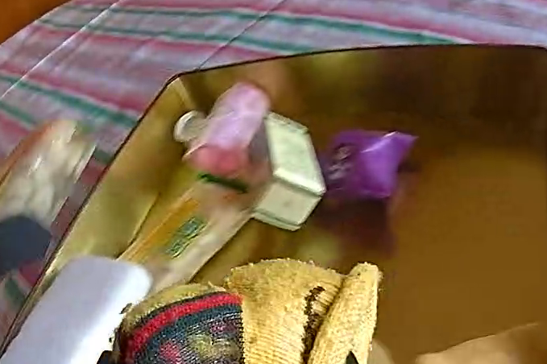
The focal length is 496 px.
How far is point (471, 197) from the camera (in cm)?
25.9
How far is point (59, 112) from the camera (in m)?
0.527
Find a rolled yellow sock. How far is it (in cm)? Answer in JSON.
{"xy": [278, 353], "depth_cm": 10.2}
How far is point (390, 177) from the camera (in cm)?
26.9
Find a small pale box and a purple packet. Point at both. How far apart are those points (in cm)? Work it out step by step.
Small pale box: pixel (290, 168), depth: about 26.5 cm
Purple packet: pixel (366, 160), depth: about 26.6 cm
Difference across the image: about 4.4 cm
Depth difference = 26.6 - 26.5 = 0.1 cm
Straight-line distance = sqrt(difference across the image^2 + depth difference^2) = sqrt(4.4^2 + 0.1^2) = 4.4 cm
